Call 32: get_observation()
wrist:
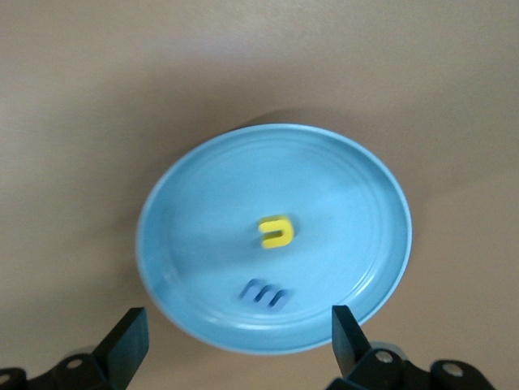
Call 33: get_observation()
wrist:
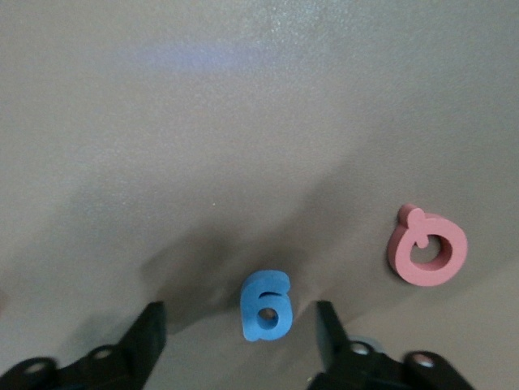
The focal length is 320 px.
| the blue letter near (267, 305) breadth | 0.023 metres |
